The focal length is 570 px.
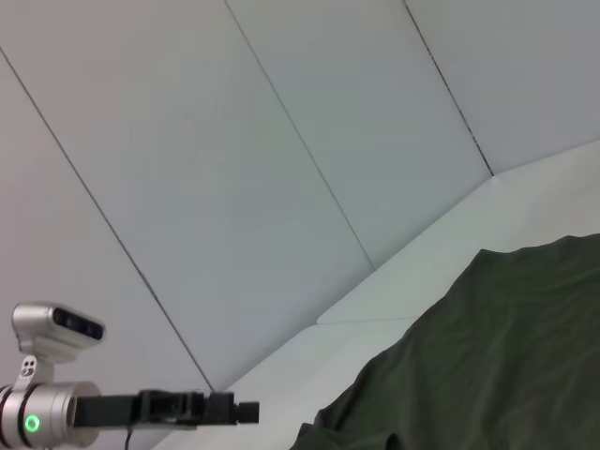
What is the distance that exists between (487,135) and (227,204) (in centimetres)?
62.6

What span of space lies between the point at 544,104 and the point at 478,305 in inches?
25.26

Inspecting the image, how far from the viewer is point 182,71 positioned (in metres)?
1.003

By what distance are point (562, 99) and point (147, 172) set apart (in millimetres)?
790

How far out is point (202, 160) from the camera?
998 millimetres

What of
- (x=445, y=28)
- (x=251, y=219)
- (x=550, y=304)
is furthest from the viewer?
(x=445, y=28)

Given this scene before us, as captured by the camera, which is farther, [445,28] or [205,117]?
[445,28]

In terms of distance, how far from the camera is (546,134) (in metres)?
1.169

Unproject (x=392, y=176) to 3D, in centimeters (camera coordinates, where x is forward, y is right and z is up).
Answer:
(119.2, 18.2, 10.8)

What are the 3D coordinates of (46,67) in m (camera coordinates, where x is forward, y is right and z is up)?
(0.895, -0.404, 0.251)

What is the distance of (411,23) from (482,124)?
0.892ft

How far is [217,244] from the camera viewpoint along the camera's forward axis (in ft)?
3.242

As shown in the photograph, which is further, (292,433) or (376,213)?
(376,213)

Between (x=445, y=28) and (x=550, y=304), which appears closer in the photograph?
(x=550, y=304)

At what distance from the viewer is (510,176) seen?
1.204 metres

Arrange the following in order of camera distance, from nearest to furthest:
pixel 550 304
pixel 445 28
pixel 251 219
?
pixel 550 304
pixel 251 219
pixel 445 28

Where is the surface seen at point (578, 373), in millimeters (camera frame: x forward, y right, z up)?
(440, 210, -112)

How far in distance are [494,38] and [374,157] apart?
0.333m

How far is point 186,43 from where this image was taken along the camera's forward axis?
101.3 centimetres

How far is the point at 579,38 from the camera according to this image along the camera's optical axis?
3.372ft

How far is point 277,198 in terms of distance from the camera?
1.060 meters

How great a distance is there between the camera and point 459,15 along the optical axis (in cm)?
117.8

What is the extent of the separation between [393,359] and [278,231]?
45.1cm
